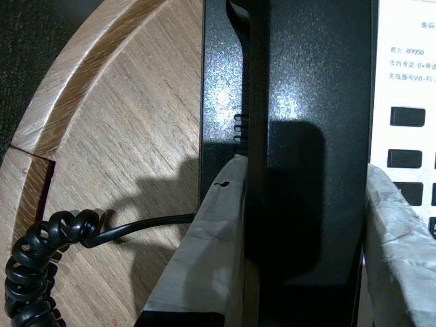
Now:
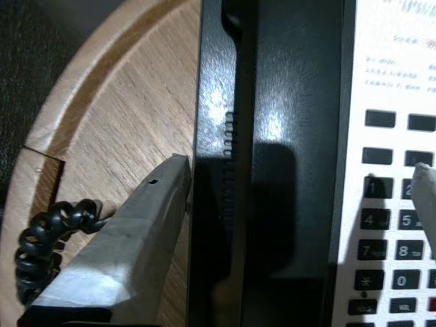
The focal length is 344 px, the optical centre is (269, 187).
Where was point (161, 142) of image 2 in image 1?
[159, 140]
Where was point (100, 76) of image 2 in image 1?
[93, 68]
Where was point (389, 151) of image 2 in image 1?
[418, 153]
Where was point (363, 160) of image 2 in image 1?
[389, 164]
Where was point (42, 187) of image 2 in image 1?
[30, 189]
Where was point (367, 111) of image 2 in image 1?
[393, 109]
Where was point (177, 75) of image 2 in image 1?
[177, 66]
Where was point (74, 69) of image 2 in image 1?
[64, 60]
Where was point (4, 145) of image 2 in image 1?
[5, 139]
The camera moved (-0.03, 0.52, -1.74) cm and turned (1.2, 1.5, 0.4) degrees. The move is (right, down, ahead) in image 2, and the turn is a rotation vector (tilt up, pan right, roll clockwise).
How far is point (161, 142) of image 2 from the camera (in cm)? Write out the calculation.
In image 1: (159, 140)
Lens distortion: small
With the camera's turn undone = (159, 140) rotated by (-1.2, -1.5, -0.4) degrees = (149, 148)
Parallax in x = 149 − 161 = -12 px
Pixels from centre = 149 − 269 = -120 px
Depth = (focal length × move right − pixels from centre × move ahead) / parallax = (344 × (-0.03) − (-120) × (-1.74)) / (-12) = (-10.32 − 208.8) / (-12) = -219.12 / (-12) = 18.3 cm
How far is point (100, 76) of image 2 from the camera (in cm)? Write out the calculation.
In image 1: (93, 68)
Lens distortion: small
With the camera's turn undone = (93, 68) rotated by (-1.2, -1.5, -0.4) degrees = (82, 76)
Parallax in x = 82 − 100 = -18 px
Pixels from centre = 82 − 269 = -187 px
Depth = (focal length × move right − pixels from centre × move ahead) / parallax = (344 × (-0.03) − (-187) × (-1.74)) / (-18) = (-10.32 − 325.38) / (-18) = -335.7 / (-18) = 18.6 cm
